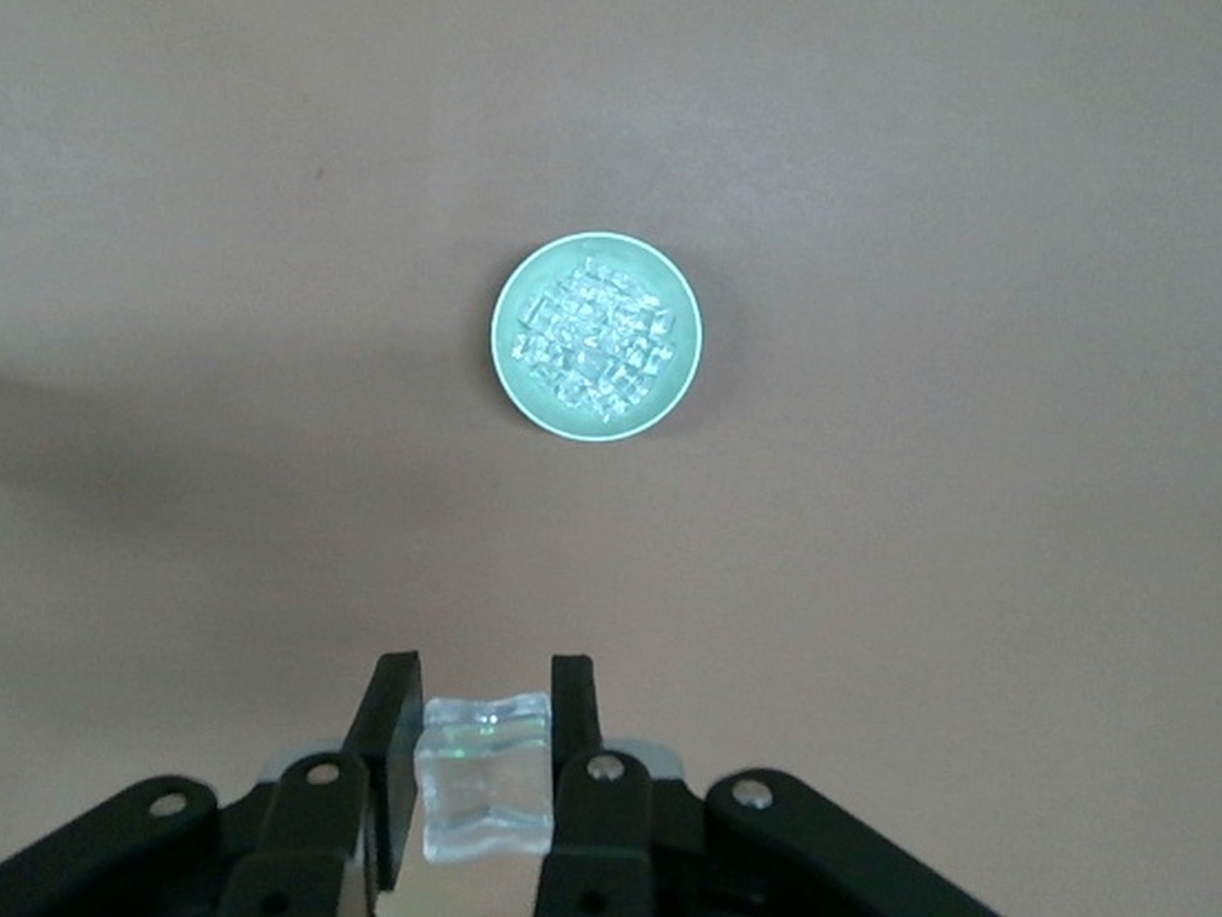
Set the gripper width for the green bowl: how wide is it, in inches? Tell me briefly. The green bowl: about 5.5 in.
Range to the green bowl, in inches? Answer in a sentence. That's 22.6 in.
